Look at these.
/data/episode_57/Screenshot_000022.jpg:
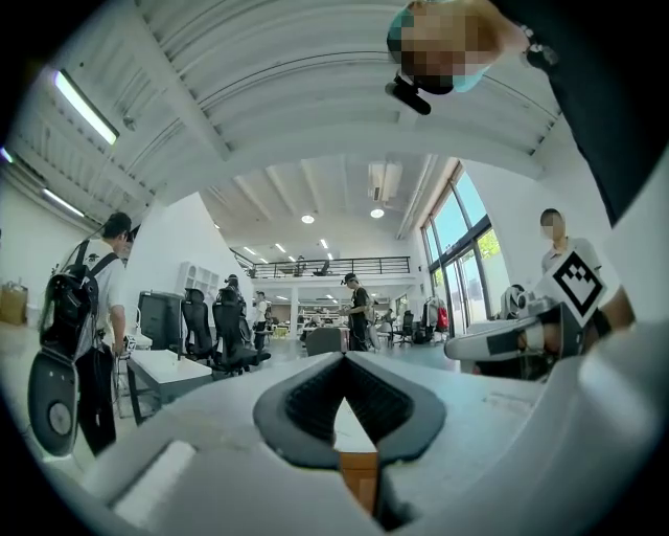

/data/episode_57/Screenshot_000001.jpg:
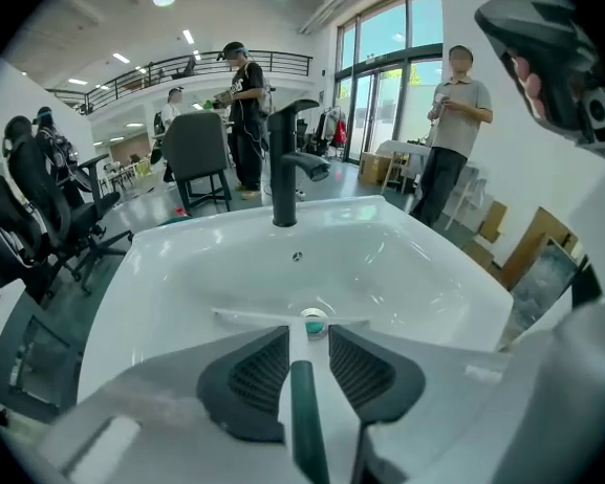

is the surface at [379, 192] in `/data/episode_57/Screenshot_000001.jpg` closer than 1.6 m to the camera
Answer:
No
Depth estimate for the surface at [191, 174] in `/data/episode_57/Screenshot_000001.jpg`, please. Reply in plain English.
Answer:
The surface at [191, 174] in `/data/episode_57/Screenshot_000001.jpg` sits 0.86 m from the camera.
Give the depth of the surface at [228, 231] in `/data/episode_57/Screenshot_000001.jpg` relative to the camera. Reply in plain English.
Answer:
The surface at [228, 231] in `/data/episode_57/Screenshot_000001.jpg` sits 0.26 m from the camera.
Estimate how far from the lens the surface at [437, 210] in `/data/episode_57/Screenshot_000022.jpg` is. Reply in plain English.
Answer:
In camera coordinates, the surface at [437, 210] in `/data/episode_57/Screenshot_000022.jpg` has a depth of 4.23 m.
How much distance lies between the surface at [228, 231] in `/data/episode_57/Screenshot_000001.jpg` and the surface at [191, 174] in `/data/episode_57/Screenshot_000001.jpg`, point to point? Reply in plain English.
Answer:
The estimated distance from the surface at [191, 174] in `/data/episode_57/Screenshot_000001.jpg` to the surface at [228, 231] in `/data/episode_57/Screenshot_000001.jpg` is 0.95 m.
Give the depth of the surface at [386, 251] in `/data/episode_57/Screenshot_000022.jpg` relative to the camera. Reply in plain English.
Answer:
The scene depth at the surface at [386, 251] in `/data/episode_57/Screenshot_000022.jpg` is 6.28 m.
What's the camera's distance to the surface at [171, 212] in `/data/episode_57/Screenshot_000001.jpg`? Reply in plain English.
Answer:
From where the picture was taken, the surface at [171, 212] in `/data/episode_57/Screenshot_000001.jpg` is about 1.34 m away.
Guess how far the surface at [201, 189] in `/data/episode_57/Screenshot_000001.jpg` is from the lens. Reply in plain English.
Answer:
The depth of the surface at [201, 189] in `/data/episode_57/Screenshot_000001.jpg` is 1.81 m.
